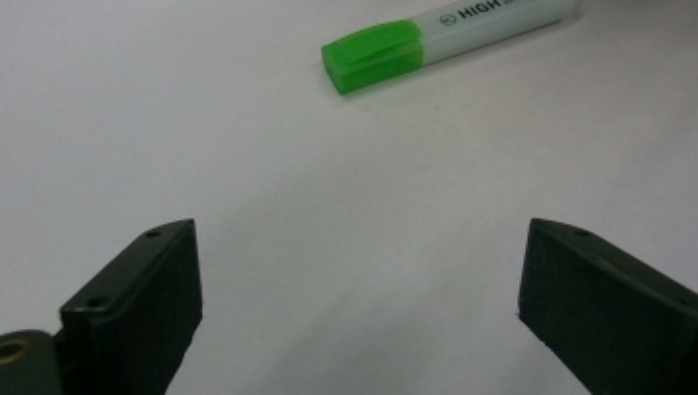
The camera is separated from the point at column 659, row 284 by 69 mm.
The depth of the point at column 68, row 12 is 258 mm.
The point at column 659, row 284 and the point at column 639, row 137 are 139 mm apart.
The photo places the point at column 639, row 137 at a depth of 182 mm.
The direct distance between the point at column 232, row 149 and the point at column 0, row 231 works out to 101 mm.
